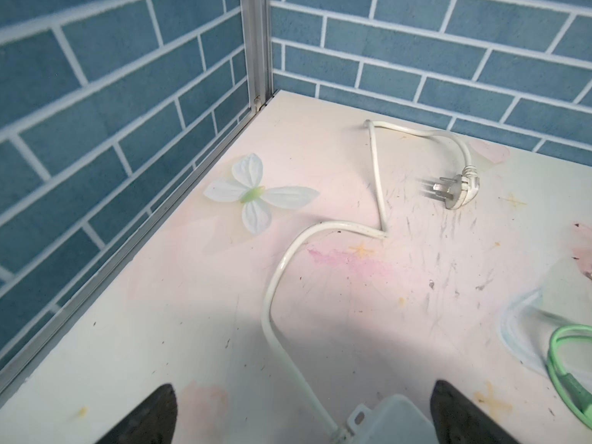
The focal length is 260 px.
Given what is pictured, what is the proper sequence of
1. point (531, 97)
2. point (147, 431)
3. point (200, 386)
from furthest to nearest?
point (531, 97) > point (200, 386) > point (147, 431)

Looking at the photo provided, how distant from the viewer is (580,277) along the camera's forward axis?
229 millimetres

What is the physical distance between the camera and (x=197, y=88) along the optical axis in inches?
13.49

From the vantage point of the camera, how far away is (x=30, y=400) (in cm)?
15.6

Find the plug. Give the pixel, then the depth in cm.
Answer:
(457, 188), 26.4 cm

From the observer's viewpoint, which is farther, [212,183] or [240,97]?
[240,97]

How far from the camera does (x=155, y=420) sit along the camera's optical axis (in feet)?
0.24

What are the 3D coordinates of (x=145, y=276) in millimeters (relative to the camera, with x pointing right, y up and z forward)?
(-125, -43, 214)

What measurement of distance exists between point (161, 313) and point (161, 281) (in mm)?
27

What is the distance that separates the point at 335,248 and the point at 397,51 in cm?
30.2

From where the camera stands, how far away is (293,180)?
0.30m

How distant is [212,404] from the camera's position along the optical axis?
6.16 inches

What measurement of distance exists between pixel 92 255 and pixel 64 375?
12.3 cm

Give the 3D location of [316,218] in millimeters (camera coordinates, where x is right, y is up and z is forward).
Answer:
(20, 2, 261)

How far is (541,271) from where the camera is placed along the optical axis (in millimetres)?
231

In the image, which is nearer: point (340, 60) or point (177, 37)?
point (177, 37)

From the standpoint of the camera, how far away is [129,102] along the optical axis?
0.26m

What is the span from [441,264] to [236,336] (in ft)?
0.61
